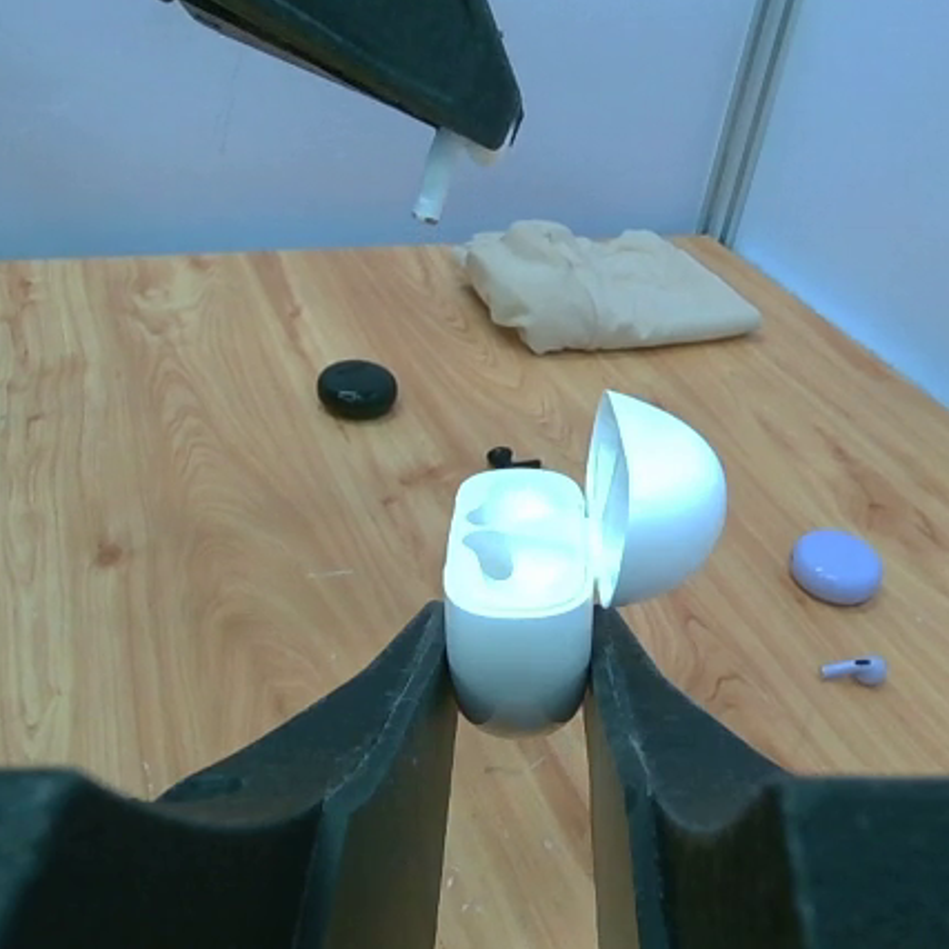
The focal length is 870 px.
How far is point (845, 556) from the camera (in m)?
0.471
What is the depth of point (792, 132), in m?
0.812
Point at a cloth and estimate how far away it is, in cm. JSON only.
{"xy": [554, 285], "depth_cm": 62.2}
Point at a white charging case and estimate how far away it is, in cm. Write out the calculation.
Position in the image: (538, 552)
Edges: (452, 675), (672, 418)
Apparent size = √((672 − 452)² + (675 − 418)²) = 338 px
Physical size ≈ 4.7 cm
Depth = focal length × physical size / apparent size = 870 × 4.7 / 338 = 12.1 cm
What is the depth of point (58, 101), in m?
0.605
